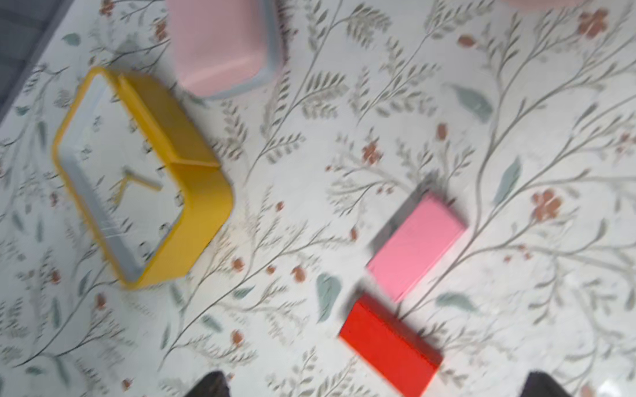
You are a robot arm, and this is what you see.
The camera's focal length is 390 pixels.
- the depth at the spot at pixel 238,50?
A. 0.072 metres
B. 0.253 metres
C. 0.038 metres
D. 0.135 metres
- B. 0.253 metres
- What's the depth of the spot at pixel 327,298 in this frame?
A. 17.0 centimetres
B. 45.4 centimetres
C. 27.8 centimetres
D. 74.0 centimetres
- C. 27.8 centimetres
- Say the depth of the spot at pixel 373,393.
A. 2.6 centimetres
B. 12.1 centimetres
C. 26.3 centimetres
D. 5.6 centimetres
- C. 26.3 centimetres
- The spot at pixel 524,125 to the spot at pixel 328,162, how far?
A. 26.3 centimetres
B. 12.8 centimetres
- B. 12.8 centimetres
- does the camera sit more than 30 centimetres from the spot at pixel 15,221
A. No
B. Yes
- B. Yes
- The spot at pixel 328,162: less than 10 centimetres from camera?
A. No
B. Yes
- A. No
